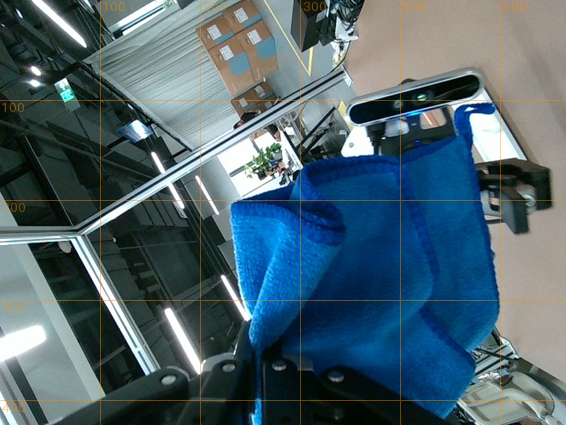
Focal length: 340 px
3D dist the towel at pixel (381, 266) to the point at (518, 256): 35 inches.
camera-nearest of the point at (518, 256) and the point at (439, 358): The point at (439, 358).
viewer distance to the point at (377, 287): 6 inches.
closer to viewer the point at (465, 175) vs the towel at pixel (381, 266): The towel at pixel (381, 266).
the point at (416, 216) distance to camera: 6 inches.
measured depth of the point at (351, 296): 6 inches.
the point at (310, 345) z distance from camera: 5 inches.
